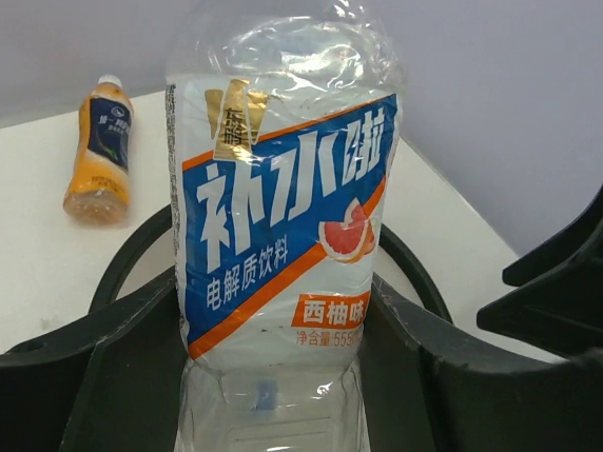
Check: the round white bin located at (131,266) nearer than 0.5m to camera?
A. No
B. Yes
B
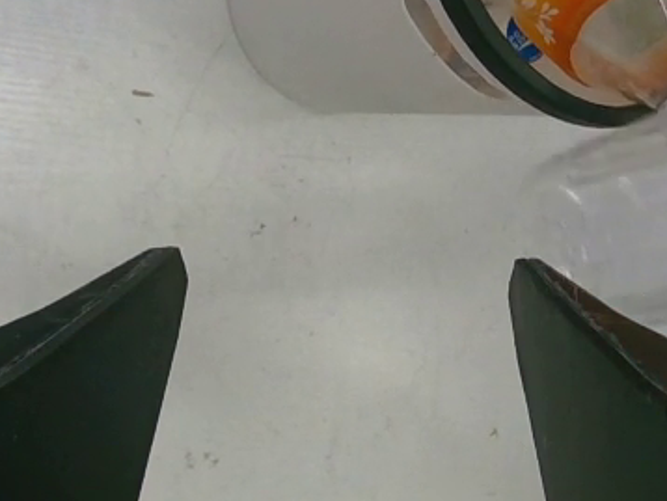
Check: the surface at (336,291) nearer than 1m to camera?
A. Yes
B. No
A
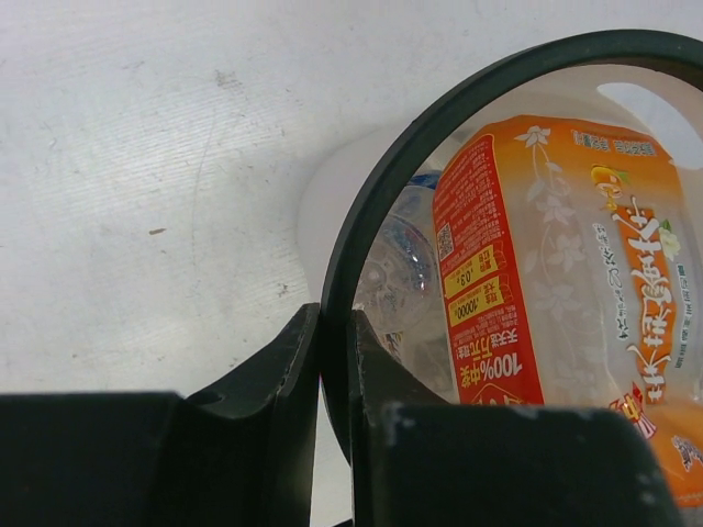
Check: the surface at (240,171) nearer than 0.26m to camera?
A. Yes
B. No
B
